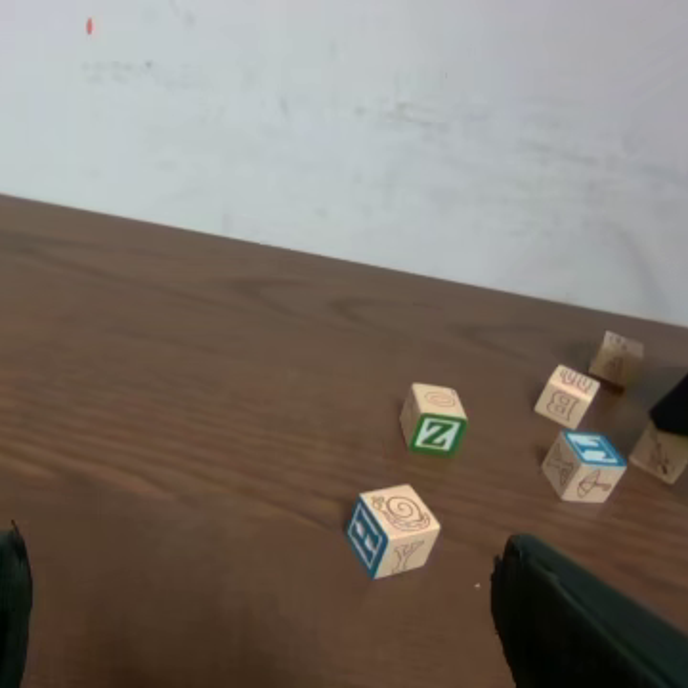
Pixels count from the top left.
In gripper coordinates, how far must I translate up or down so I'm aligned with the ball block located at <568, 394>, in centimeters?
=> It's 14.4 cm down in the gripper's frame.
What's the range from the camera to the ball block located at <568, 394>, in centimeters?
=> I'd say 42.3 cm.
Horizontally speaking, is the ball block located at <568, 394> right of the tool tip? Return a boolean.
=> true
